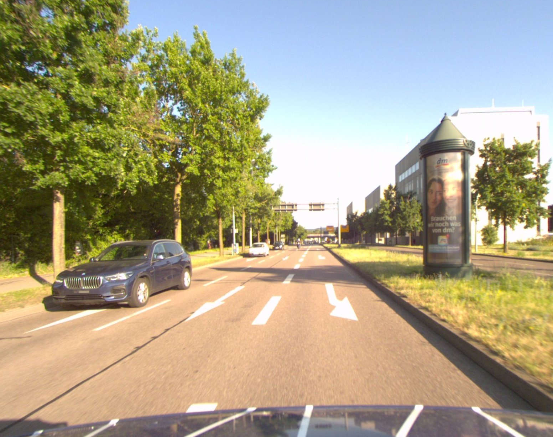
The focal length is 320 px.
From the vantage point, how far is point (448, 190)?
31.0 ft

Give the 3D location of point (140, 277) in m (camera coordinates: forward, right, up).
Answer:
(8.55, -3.37, -1.52)

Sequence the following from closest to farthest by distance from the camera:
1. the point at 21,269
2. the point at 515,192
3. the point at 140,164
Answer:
the point at 140,164 < the point at 21,269 < the point at 515,192

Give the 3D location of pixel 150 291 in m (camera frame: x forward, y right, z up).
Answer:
(9.04, -3.33, -2.02)

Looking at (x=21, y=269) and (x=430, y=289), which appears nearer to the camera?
(x=430, y=289)

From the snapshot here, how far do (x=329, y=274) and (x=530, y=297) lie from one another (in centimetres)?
870

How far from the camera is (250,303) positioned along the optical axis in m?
8.71

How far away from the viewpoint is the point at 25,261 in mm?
16728

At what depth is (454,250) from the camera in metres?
9.30

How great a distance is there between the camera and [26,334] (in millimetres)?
7031

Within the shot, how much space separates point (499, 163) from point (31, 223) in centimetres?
3334

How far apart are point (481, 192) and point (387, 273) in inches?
826

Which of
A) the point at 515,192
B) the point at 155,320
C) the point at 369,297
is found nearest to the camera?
the point at 155,320

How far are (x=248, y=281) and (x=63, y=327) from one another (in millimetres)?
7260

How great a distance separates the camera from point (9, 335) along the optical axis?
7.11 meters

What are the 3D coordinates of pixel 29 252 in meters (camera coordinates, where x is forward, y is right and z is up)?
(17.13, -11.89, -1.75)

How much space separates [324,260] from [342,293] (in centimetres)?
1489

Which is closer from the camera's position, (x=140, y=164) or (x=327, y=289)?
(x=327, y=289)

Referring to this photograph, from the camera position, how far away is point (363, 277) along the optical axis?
12.4 m

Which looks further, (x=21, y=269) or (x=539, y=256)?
(x=539, y=256)

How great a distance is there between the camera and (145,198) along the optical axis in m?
30.7

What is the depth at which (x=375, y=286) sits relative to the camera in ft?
32.4

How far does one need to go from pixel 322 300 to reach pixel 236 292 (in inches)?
136
